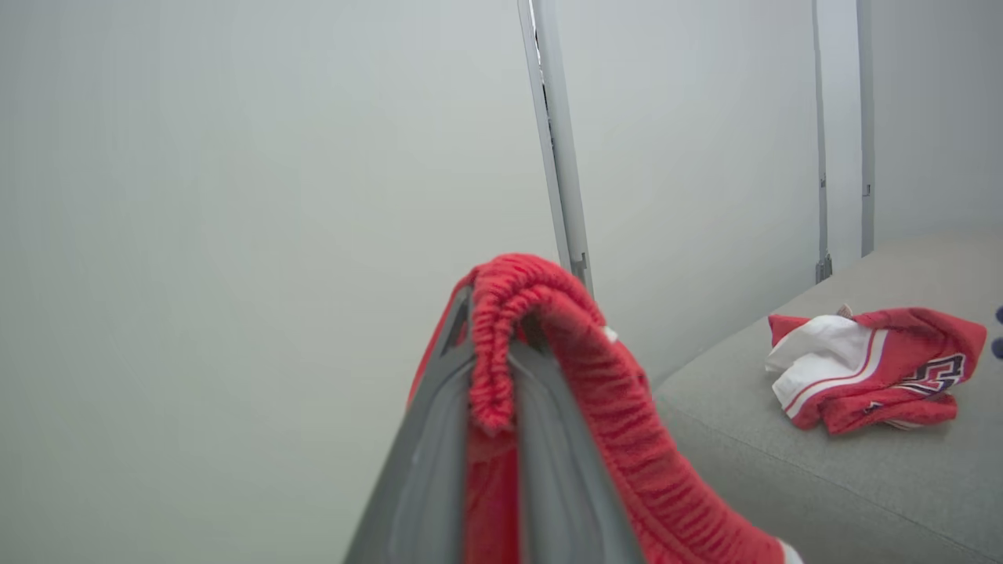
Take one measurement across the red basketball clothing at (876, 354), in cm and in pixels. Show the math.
Actual span ≈ 11.3 cm
Edges: (874, 312), (880, 421)
Apparent span = √((880 − 874)² + (421 − 312)²) = 109 px
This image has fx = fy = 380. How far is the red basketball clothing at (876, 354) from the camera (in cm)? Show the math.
Depth = focal length × actual span ÷ apparent span = 380 × 11.3 ÷ 109 = 39.4 cm
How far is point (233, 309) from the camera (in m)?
0.50
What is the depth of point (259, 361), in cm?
52.1
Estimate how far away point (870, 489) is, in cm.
33.8
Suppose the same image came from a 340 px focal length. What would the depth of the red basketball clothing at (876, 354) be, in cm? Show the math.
Depth = focal length × actual span ÷ apparent span = 340 × 11.3 ÷ 109 = 35.2 cm
